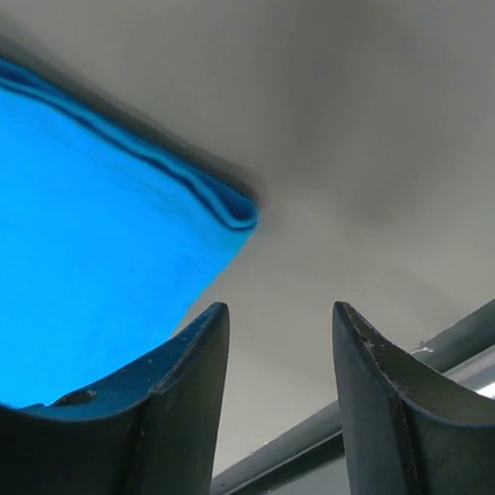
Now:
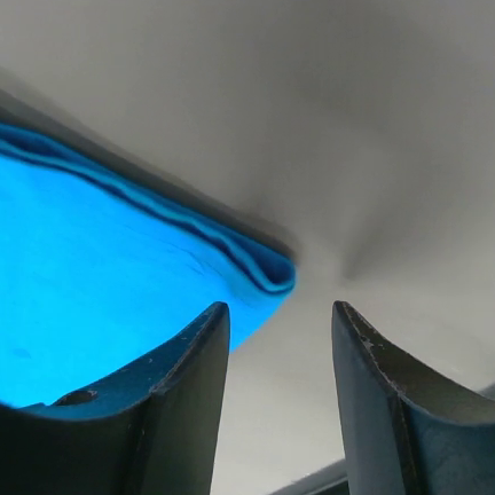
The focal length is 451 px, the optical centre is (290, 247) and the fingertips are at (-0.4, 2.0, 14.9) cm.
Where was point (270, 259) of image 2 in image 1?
[234, 197]
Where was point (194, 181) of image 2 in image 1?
[162, 116]
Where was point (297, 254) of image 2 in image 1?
[259, 195]
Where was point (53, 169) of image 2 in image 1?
[26, 96]
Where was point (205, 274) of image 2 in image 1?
[170, 213]
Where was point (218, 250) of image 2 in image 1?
[184, 186]
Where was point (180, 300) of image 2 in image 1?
[145, 244]
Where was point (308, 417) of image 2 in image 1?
[269, 378]
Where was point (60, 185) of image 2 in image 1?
[31, 115]
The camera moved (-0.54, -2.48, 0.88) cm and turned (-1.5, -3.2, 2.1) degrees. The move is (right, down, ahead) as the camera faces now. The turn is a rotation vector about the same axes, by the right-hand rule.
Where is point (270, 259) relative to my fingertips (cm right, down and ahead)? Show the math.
Same point in image 1: (234, 197)
Lens distortion: small
Without the rotation = (234, 197) rotated by (1.5, 3.2, -2.1) degrees = (257, 187)
Parallax in y = 187 - 259 = -72 px
Pixels from centre = 187 - 247 = -60 px
Depth = (focal length * move down - pixels from centre * move ahead) / parallax = (451 * (-2.48) - (-60) * 0.88) / (-72) = (-1118.48 - (-52.8)) / (-72) = -1065.68 / (-72) = 14.8 cm
Right of the camera = (x - centre x) * depth / focal length = (270 - 290) * 14.8 / 451 = -0.7 cm
Down from the camera = (y - centre y) * depth / focal length = (259 - 247) * 14.8 / 451 = 0.4 cm
From the fingertips = (right, down, depth) - fingertips = (-0.7, 0.4, 14.8) - (-0.4, 2.0, 14.9) = (-0.3, -1.6, -0.1) cm
Is that point where the fingertips would close? maybe
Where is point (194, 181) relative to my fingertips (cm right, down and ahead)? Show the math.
Same point in image 1: (162, 116)
Lens distortion: small
Without the rotation = (162, 116) rotated by (1.5, 3.2, -2.1) degrees = (183, 109)
Parallax in y = 109 - 181 = -72 px
Pixels from centre = 109 - 247 = -138 px
Depth = (focal length * move down - pixels from centre * move ahead) / parallax = (451 * (-2.48) - (-138) * 0.88) / (-72) = (-1118.48 - (-121.44)) / (-72) = -997.04 / (-72) = 13.8 cm
Right of the camera = (x - centre x) * depth / focal length = (194 - 290) * 13.8 / 451 = -2.9 cm
Down from the camera = (y - centre y) * depth / focal length = (181 - 247) * 13.8 / 451 = -2.0 cm
From the fingertips = (right, down, depth) - fingertips = (-2.9, -2.0, 13.8) - (-0.4, 2.0, 14.9) = (-2.5, -4.0, -1.1) cm
Is that point where the fingertips would close? no
